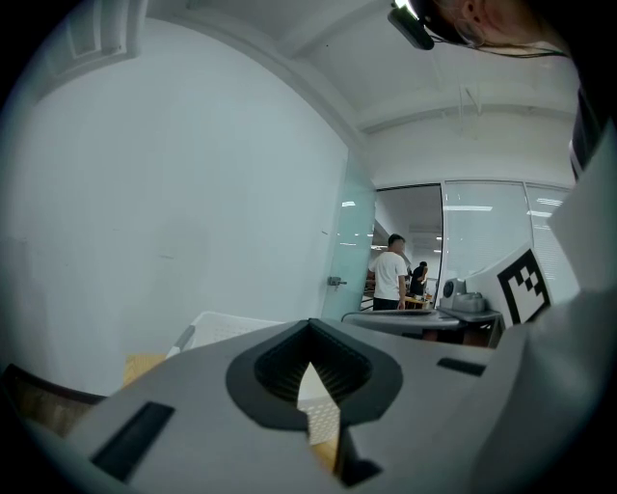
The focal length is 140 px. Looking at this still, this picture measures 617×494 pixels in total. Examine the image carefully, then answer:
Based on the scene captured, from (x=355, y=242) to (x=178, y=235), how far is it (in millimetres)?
1544

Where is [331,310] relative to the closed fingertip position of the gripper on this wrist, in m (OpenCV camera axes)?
(0.208, 0.565, 1.229)

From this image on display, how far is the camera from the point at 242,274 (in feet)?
2.65

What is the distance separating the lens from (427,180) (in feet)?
5.19

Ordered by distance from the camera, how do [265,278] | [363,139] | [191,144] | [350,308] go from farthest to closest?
[363,139], [350,308], [265,278], [191,144]

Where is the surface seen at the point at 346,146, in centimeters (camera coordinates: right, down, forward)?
(45.3, -120.9, 152.6)

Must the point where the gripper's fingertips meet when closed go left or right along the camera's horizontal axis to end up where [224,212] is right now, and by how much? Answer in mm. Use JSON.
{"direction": "left", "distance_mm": 462}

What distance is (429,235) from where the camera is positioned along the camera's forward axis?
3.57m

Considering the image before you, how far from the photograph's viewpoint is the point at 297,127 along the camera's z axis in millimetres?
994

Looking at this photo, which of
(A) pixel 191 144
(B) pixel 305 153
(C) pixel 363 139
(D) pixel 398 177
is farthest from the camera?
(C) pixel 363 139

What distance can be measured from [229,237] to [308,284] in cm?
73.1

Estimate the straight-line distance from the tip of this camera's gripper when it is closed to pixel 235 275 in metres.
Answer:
0.80

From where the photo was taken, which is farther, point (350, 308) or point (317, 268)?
point (350, 308)

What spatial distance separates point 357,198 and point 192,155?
1550mm

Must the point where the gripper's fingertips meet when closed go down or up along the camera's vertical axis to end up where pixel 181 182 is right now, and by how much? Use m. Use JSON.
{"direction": "up", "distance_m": 0.360}

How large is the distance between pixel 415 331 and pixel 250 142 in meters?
1.07

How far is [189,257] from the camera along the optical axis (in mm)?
597

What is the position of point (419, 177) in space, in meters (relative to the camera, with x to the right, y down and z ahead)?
(1.570, -0.985, 1.659)

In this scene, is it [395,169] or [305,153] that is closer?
[305,153]

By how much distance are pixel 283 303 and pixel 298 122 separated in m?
1.47

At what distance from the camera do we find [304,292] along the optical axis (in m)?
1.19

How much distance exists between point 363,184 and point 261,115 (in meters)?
1.38

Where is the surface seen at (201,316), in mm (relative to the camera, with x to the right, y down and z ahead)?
(-267, 175, 292)

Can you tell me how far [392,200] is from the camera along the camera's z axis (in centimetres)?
254.8

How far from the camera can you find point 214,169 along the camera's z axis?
0.64m

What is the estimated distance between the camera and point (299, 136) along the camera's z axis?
1021 millimetres
